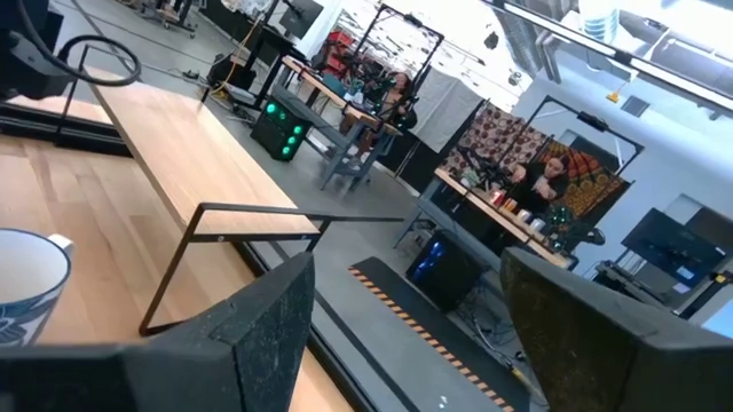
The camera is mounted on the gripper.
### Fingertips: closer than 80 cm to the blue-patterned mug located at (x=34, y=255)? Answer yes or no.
Yes

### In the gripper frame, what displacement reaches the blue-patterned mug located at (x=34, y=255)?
Left: 28.3 cm / down: 9.1 cm / forward: 17.3 cm

